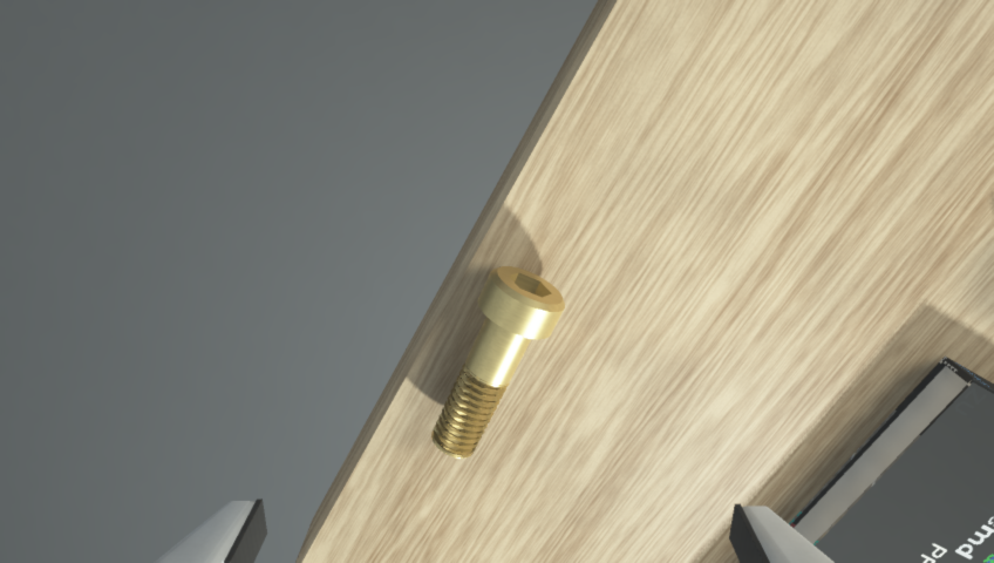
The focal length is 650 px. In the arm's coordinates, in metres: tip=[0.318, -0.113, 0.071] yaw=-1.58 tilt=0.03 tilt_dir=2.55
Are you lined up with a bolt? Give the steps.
Bolt: pixel (496, 354)
Going straight down, the gripper lands at: (502, 385)
Gap right in the image ≈ -0.001 m
Gap up in the image ≈ 0.013 m
Image right, in the arm's axes = (cos(yaw), sin(yaw)) = (cos(-1.58), sin(-1.58)) = (-0.009, -1.000)
Image up, in the arm's axes = (-sin(yaw), cos(yaw)) = (1.000, -0.009)
Move = gap right · image right + gap up · image up = -0.001 · (-0.009, -1.000) + 0.013 · (1.000, -0.009) = (0.013, 0.001) m
Goal = tip + move = (0.318, -0.113) + (0.013, 0.001) = (0.331, -0.112) m
Length of the move = √(0.013² + 0.001²) = 0.013 m
Lined up (within 0.02 m)? 0.013 < 0.02, so yes
